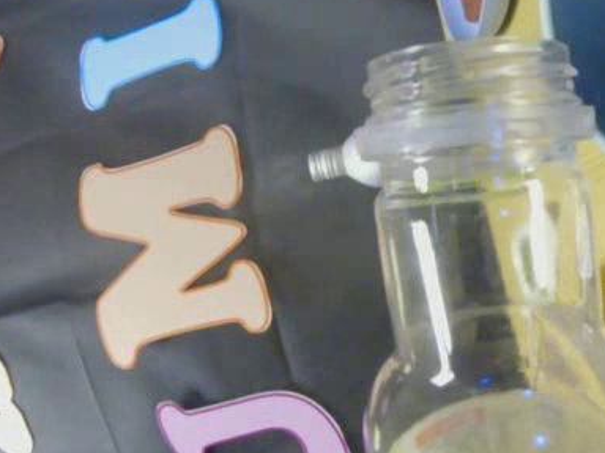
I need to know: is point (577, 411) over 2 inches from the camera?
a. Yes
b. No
a
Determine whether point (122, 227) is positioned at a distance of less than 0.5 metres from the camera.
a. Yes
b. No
b
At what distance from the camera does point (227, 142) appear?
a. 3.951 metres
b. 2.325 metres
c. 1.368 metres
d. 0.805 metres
d
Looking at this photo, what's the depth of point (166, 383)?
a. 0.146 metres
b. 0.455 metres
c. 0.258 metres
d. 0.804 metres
d
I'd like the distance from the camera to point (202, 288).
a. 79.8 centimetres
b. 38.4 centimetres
a
